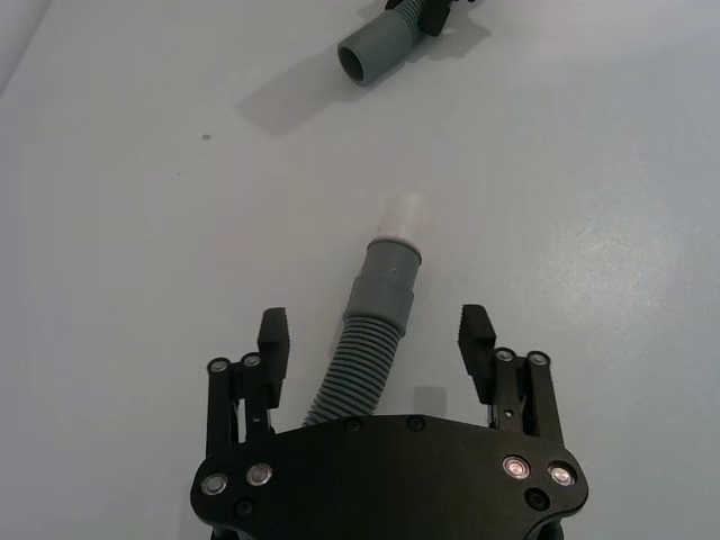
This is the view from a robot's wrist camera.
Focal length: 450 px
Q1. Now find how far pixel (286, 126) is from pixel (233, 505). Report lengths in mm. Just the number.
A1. 234

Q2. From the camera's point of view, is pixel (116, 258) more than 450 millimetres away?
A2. no

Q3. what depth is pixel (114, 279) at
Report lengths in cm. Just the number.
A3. 20.5

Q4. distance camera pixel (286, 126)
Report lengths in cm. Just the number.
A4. 28.2

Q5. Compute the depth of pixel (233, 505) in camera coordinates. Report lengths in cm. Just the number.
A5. 9.4

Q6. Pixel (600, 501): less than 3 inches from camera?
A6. no

